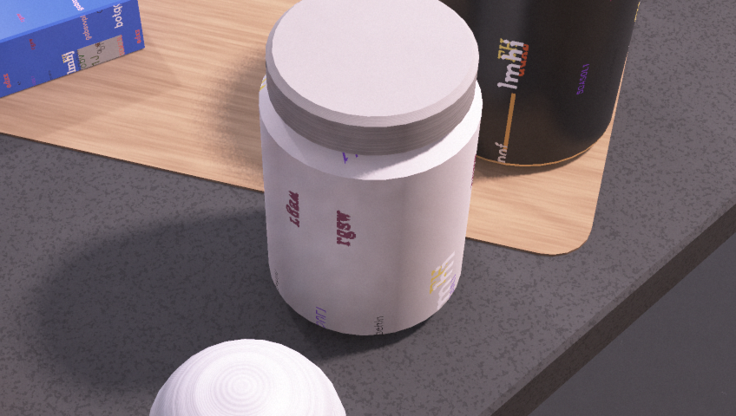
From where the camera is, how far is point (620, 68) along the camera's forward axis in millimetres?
431

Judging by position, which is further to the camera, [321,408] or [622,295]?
[622,295]

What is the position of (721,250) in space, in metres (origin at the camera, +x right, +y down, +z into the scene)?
(0.446, 0.053, 1.534)

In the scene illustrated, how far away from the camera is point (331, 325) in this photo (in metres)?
0.390

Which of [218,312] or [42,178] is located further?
[42,178]

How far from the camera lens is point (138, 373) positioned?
0.388 m

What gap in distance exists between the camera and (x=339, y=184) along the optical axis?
33.8cm

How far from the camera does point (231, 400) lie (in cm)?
31.7

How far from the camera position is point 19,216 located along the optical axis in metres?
0.430

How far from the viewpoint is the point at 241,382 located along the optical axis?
0.320m

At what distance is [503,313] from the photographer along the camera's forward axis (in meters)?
0.407

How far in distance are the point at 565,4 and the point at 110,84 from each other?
18.5cm

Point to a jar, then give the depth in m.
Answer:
[368,159], 0.334 m

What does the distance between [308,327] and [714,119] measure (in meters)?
0.184

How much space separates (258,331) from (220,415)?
0.086 metres

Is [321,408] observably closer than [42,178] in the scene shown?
Yes

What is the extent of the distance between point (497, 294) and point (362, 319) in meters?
0.054

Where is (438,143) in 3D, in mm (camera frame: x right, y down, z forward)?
(20, -18, 339)
